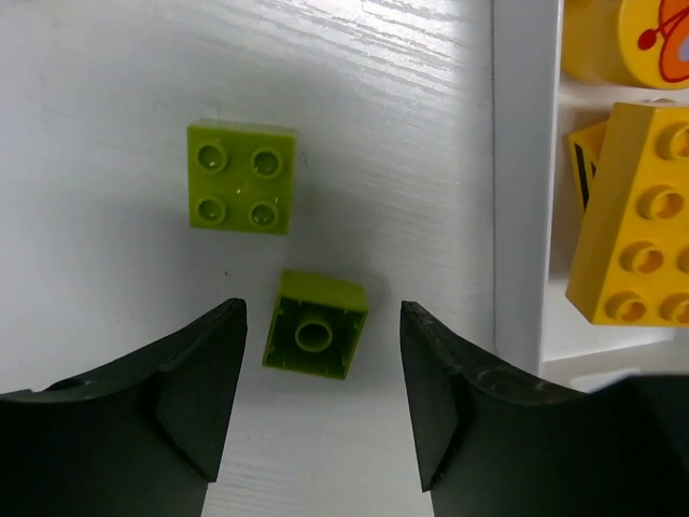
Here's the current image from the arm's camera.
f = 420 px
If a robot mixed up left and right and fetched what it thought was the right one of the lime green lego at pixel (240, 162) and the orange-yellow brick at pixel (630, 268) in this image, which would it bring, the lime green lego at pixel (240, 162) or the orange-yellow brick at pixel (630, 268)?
the lime green lego
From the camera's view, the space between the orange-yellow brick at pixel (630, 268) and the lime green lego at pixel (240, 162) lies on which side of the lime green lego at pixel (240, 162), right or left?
right
